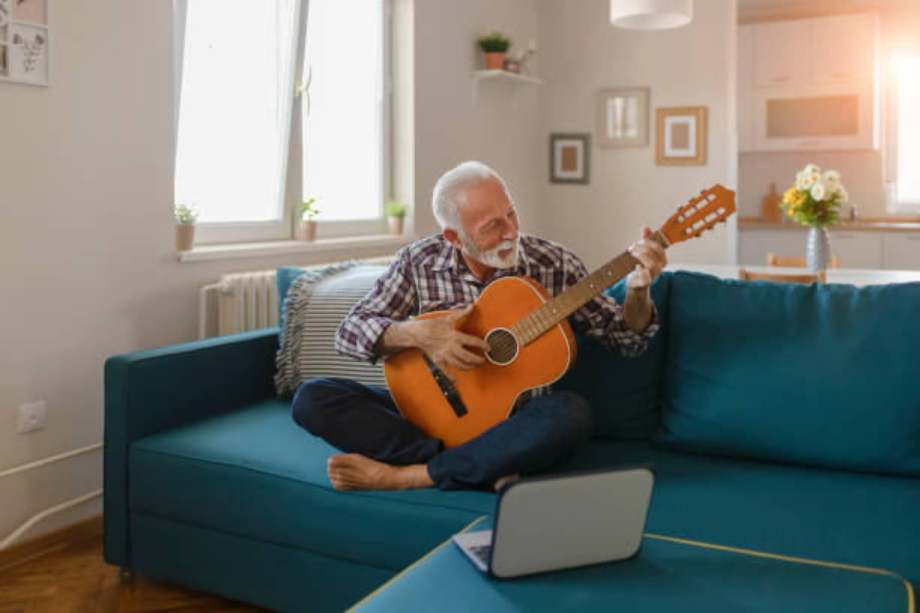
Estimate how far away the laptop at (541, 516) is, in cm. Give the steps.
Opposite edges: (452, 538), (650, 507)
Physical size ≈ 29.5 cm
Size in the image = √((650 − 452)² + (538 − 507)²) = 200 px
Focal length ≈ 850 px
Depth = focal length × physical size / size in the image = 850 × 29.5 / 200 = 125.4 cm
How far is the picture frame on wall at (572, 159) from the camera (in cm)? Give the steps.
Opposite edges: (569, 132), (569, 184)
Physical size ≈ 35.1 cm
Size in the image = 184 − 132 = 52 px
Depth = focal length × physical size / size in the image = 850 × 35.1 / 52 = 573.8 cm
